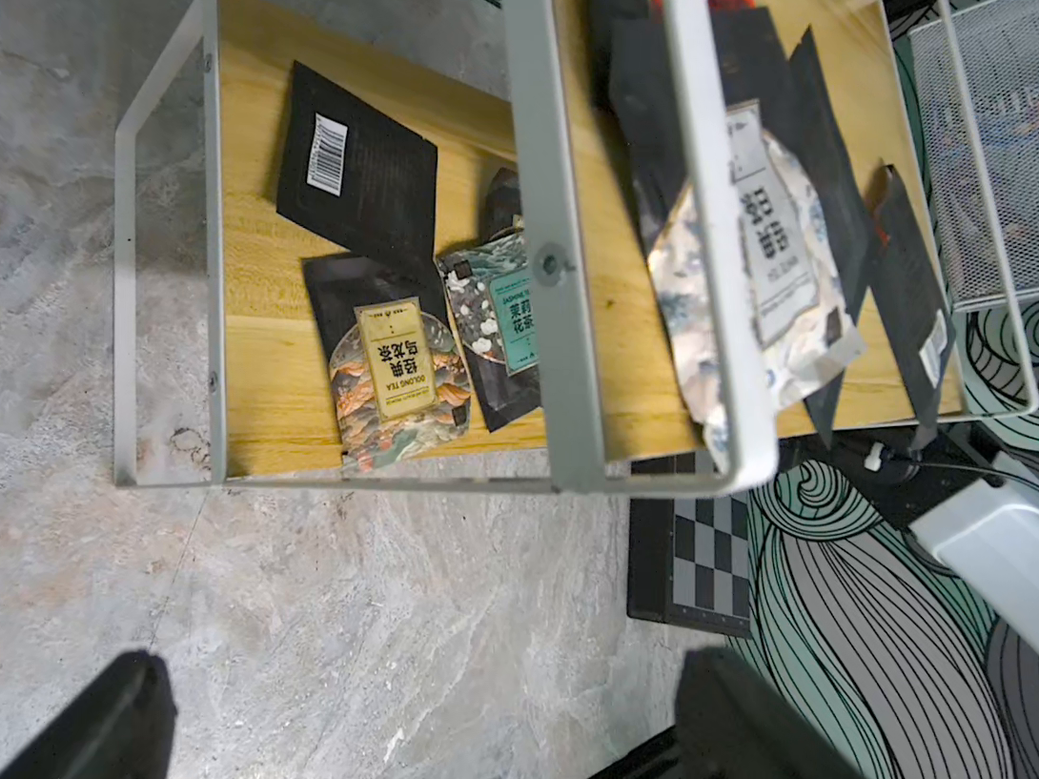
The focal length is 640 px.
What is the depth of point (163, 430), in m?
0.385
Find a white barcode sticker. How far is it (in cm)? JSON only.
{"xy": [333, 136], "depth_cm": 29.8}
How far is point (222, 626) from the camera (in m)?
0.388
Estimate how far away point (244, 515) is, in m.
0.408
